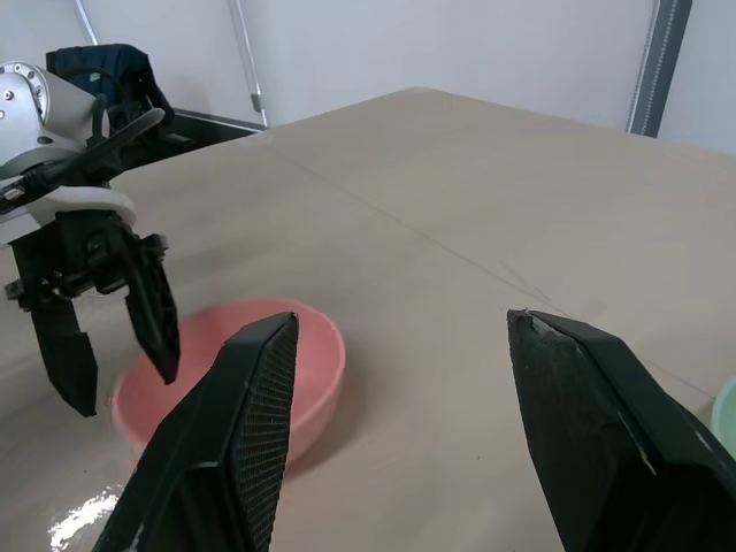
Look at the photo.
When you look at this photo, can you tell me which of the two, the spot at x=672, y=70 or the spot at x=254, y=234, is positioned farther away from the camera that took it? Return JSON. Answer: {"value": "spot at x=672, y=70"}
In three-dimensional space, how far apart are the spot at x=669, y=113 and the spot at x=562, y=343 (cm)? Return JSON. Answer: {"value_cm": 91.8}
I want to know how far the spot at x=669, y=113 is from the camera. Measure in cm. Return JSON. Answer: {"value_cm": 78.2}
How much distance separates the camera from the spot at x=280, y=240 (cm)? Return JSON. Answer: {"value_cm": 47.5}
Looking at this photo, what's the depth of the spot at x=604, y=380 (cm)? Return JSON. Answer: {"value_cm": 6.6}
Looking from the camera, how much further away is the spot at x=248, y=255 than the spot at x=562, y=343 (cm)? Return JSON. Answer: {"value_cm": 37.8}
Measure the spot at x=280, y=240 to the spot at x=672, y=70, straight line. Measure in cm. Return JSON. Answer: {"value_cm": 74.9}
